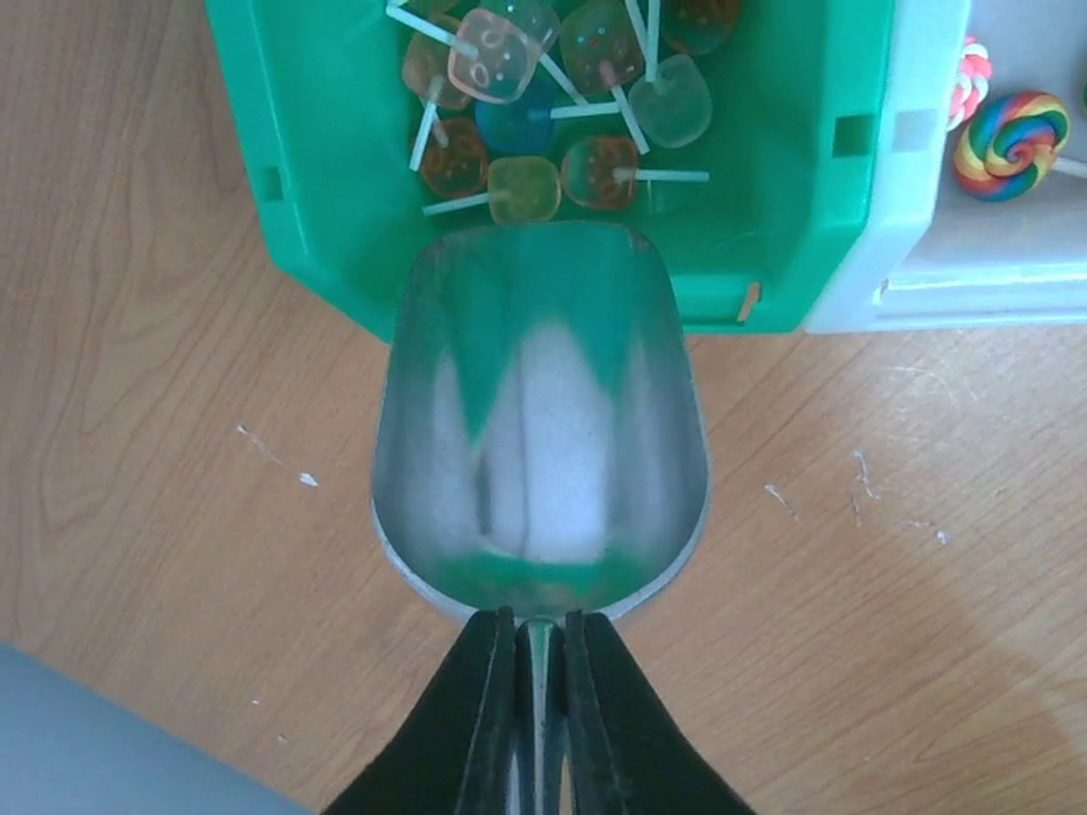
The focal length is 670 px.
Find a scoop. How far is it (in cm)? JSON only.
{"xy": [540, 466], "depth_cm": 10.6}
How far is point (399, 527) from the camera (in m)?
0.109
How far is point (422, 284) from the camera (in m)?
0.126
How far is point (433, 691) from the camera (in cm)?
6.7
